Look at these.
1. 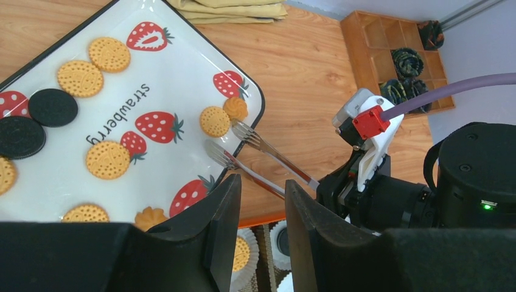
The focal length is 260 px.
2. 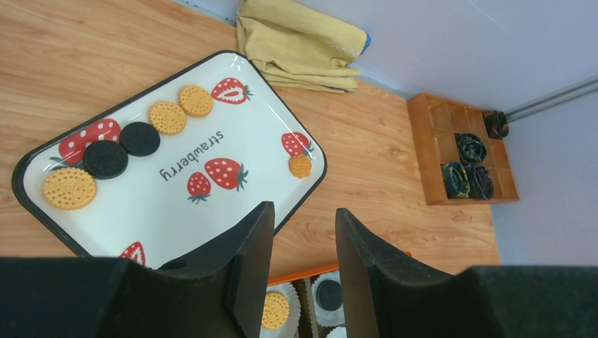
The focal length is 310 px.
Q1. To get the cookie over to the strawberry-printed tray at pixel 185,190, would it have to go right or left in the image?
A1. right

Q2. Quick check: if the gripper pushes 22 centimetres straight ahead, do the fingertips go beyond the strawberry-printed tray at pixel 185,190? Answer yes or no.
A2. yes

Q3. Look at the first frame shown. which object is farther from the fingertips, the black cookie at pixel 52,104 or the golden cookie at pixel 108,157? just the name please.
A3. black cookie

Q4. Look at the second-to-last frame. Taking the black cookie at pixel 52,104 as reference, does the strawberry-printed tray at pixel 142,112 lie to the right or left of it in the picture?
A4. right

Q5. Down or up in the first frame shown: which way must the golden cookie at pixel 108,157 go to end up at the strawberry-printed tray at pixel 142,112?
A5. up

